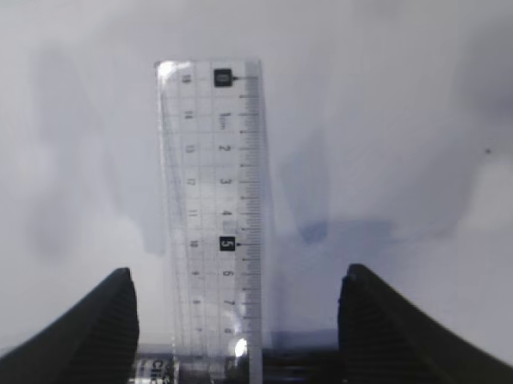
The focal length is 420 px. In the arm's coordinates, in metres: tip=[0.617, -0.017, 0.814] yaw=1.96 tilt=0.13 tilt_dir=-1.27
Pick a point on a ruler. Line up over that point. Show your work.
Ruler: pixel (214, 215)
Where the gripper would land: (240, 251)
Gap right in the picture ≈ -0.008 m
Gap up in the picture ≈ 0.011 m
Picture right, in the arm's axes = (cos(yaw), sin(yaw)) = (cos(1.96), sin(1.96)) = (-0.379, 0.925)
Picture up, in the arm's axes = (-sin(yaw), cos(yaw)) = (-0.925, -0.379)
Move = gap right × picture right + gap up × picture up = -0.008 × (-0.379, 0.925) + 0.011 × (-0.925, -0.379) = (-0.007, -0.012) m
Target = tip + move = (0.617, -0.017) + (-0.007, -0.012) = (0.610, -0.029) m
Length of the move = √((-0.007)² + (-0.012)²) = 0.014 m
Already lined up (within 0.02 m)? 0.014 < 0.02, so yes
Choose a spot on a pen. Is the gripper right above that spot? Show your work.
Pen: pixel (238, 378)
Where the gripper would land: (240, 251)
Gap right in the picture ≈ 0.001 m
Gap up in the picture ≈ -0.046 m
Picture right, in the arm's axes = (cos(yaw), sin(yaw)) = (cos(1.96), sin(1.96)) = (-0.379, 0.925)
Picture up, in the arm's axes = (-sin(yaw), cos(yaw)) = (-0.925, -0.379)
Move = gap right × picture right + gap up × picture up = 0.001 × (-0.379, 0.925) + (-0.046) × (-0.925, -0.379) = (0.042, 0.018) m
Target = tip + move = (0.617, -0.017) + (0.042, 0.018) = (0.659, 0.001) m
Length of the move = √(0.042² + 0.018²) = 0.046 m
Lined up (within 0.02 m)? 0.046 ≥ 0.02, so no
